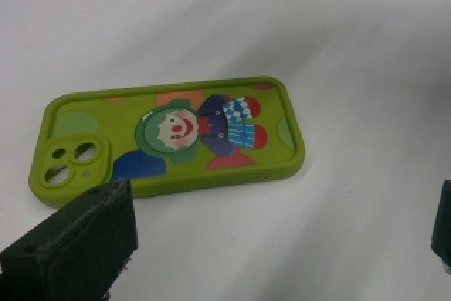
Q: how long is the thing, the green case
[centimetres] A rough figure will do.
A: 15
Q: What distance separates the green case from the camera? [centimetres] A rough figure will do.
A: 18
